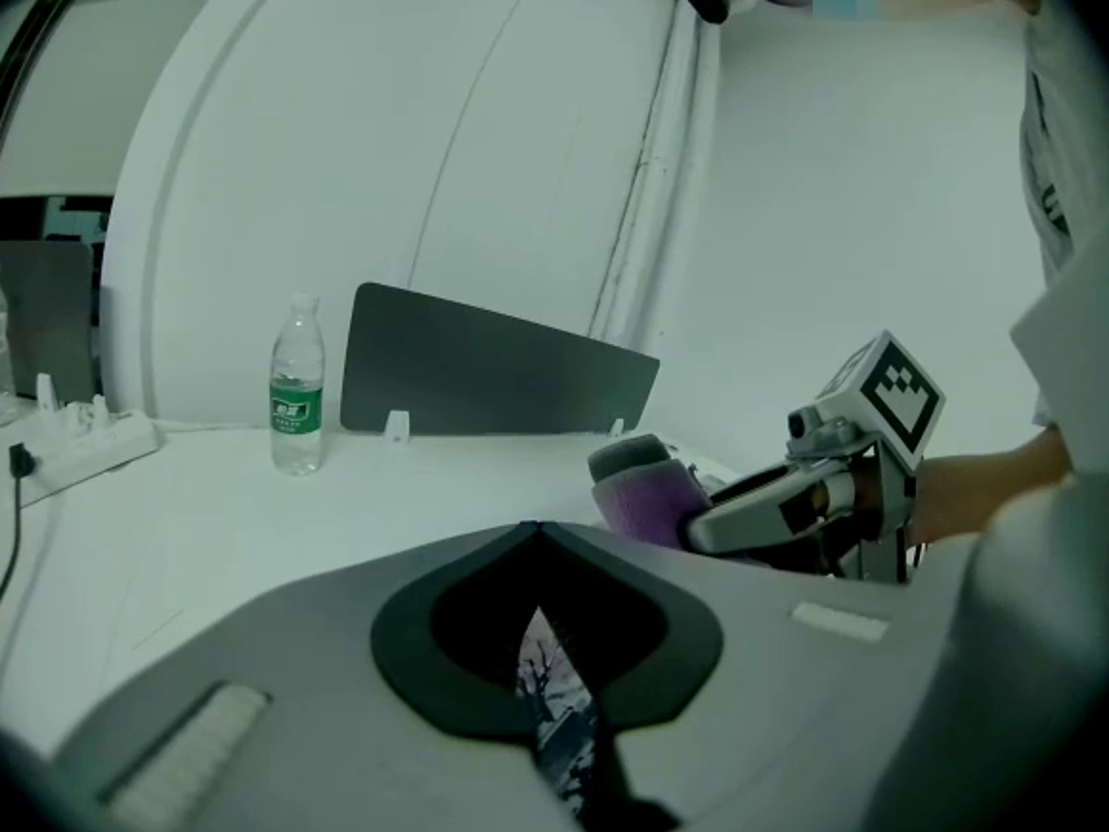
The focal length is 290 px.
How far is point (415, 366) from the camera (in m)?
0.45
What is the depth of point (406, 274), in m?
0.50
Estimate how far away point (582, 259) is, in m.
0.72
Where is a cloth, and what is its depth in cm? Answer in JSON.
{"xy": [645, 496], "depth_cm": 15.7}
